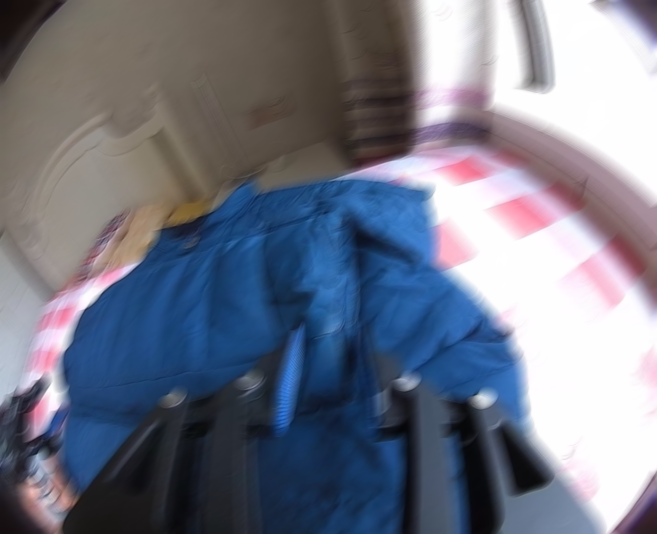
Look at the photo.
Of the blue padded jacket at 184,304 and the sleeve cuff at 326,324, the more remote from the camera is the blue padded jacket.
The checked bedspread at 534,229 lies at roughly 187 mm from the camera.
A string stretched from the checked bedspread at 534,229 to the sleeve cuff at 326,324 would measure 222 mm.
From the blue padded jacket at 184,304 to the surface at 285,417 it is 140 mm.
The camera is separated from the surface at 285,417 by 69 mm.
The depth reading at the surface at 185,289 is 180 mm.
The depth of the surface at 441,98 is 276 mm.
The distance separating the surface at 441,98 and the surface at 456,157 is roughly 92 mm.
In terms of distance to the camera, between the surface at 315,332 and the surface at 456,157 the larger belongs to the surface at 456,157.
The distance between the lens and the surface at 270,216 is 281 mm.
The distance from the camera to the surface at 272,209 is 291 mm.
